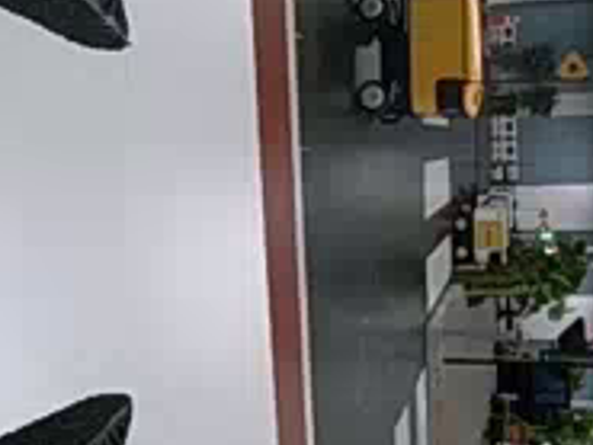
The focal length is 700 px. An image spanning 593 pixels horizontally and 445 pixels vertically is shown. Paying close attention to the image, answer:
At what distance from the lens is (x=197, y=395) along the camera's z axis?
525 mm

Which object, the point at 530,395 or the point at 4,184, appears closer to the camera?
the point at 4,184

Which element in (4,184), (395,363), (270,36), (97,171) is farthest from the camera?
(395,363)

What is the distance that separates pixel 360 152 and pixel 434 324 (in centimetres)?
294.4

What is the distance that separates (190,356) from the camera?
520 mm

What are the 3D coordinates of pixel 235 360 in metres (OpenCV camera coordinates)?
(-0.047, 0.113, 0.585)

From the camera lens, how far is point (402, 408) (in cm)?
547.2

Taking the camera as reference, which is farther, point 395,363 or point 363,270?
point 395,363

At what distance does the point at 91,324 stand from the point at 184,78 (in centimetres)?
19.3

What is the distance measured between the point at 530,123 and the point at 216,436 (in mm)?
12589

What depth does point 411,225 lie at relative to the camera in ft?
19.572

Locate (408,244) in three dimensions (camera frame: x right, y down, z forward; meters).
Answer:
(0.963, 0.190, 5.840)

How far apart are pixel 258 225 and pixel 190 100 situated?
0.144m

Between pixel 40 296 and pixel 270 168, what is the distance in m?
2.518

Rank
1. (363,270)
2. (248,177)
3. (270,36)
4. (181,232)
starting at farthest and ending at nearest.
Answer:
(363,270) → (270,36) → (248,177) → (181,232)

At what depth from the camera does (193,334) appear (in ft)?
1.718

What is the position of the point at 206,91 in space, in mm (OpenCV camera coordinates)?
(-66, -100, 545)

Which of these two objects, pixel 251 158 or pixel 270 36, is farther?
pixel 270 36

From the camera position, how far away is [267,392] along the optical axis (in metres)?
0.642

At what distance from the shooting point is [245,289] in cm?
60.5

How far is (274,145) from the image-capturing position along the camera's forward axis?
2.946m

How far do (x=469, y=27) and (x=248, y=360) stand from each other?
12.161ft

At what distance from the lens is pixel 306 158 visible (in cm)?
335.4
